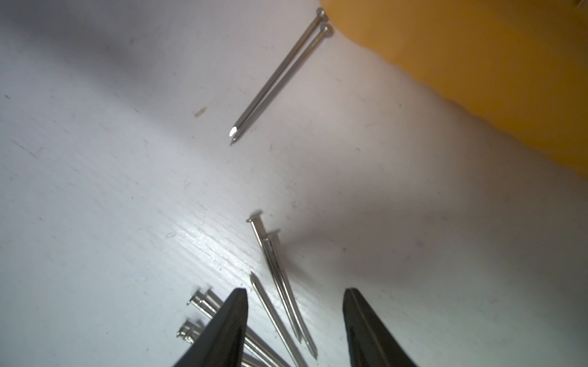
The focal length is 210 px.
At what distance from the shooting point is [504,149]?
10.8 centimetres

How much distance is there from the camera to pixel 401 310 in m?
0.117

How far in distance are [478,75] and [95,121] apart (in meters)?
0.204

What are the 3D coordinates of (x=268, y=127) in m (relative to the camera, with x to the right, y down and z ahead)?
(-0.014, -0.027, 0.111)

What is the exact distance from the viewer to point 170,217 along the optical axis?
0.116 meters

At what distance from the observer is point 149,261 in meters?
0.119

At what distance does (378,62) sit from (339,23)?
0.027 m

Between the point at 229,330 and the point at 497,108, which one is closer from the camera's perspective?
the point at 229,330

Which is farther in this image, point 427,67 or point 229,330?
point 427,67

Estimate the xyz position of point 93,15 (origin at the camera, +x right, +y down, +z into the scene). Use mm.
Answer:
(-106, -82, 109)

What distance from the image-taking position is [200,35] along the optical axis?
0.108 meters

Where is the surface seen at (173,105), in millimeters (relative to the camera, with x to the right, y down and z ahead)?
(-65, -38, 111)

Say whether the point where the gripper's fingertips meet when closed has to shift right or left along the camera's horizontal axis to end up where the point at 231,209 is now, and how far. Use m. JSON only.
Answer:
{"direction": "left", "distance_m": 0.035}

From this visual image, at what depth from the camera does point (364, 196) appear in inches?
4.42

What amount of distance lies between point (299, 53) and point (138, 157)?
102 millimetres

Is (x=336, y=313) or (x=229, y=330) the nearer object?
(x=229, y=330)

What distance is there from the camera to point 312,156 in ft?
0.365

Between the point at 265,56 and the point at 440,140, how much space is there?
0.331 ft

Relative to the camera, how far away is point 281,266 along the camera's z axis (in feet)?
0.381

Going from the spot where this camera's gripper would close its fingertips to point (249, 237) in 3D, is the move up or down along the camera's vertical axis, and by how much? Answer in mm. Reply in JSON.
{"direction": "up", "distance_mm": 21}

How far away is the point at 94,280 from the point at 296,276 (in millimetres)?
119

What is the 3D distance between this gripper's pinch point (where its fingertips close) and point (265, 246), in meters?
0.031

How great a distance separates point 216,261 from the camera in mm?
117

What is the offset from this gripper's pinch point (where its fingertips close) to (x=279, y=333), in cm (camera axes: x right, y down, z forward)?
(-0.9, 3.2, 2.4)
